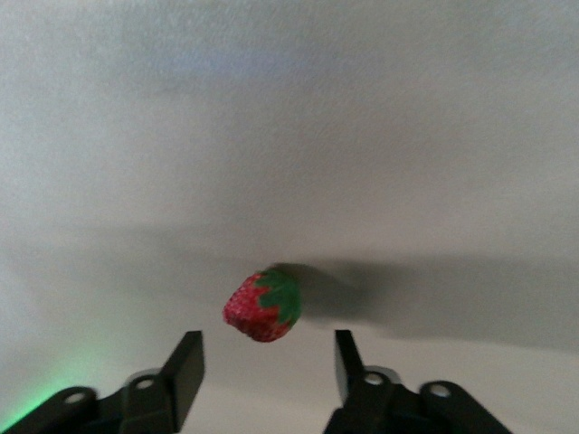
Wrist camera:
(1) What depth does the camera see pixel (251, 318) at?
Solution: 6.0 inches
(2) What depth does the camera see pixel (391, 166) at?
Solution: 5.0 inches
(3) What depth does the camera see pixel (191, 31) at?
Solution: 4.9 inches
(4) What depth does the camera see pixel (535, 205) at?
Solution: 4.7 inches
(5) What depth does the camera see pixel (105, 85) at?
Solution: 5.7 inches
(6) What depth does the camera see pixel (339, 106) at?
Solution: 4.8 inches
